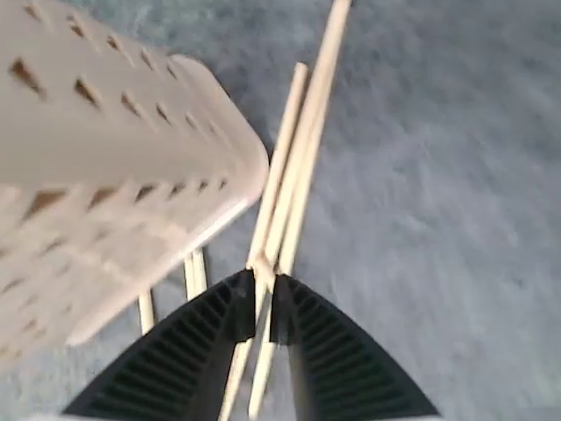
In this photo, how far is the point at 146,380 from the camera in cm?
8.9

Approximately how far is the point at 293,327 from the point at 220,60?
0.449ft

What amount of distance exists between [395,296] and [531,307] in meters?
0.052

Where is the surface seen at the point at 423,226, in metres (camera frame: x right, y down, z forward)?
(0.059, 0.007, 0.183)

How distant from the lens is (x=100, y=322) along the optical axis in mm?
221

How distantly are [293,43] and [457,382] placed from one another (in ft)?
0.519

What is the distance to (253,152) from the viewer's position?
0.634ft

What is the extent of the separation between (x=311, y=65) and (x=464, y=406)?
0.512 ft

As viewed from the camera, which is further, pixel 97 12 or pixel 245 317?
pixel 97 12

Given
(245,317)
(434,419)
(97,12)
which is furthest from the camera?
(97,12)

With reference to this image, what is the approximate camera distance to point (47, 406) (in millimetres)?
243

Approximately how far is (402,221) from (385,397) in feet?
0.356

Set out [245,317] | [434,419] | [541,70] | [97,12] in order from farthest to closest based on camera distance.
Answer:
[97,12]
[541,70]
[245,317]
[434,419]

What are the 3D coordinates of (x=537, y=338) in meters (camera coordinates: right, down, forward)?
(0.101, 0.050, 0.175)

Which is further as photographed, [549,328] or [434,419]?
[549,328]

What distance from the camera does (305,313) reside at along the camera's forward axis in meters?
0.113

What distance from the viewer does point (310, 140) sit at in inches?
7.52

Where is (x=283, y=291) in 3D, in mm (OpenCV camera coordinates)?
(1, 22, 123)

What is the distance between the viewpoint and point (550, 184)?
169mm

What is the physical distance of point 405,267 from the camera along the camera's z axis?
18.7 centimetres

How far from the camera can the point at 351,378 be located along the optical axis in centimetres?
9.1

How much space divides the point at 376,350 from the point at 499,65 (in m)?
0.128

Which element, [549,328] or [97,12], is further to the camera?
[97,12]
